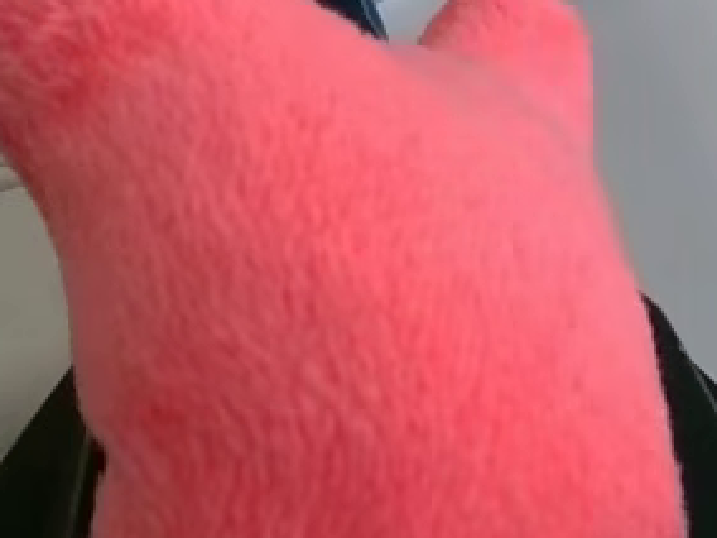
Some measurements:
The camera sees point column 604, row 241 at a depth of 7 cm.
The image puts point column 132, row 316 at a depth of 6 cm.
The segment joining point column 304, row 299 and point column 112, row 29 has a length of 2 cm.
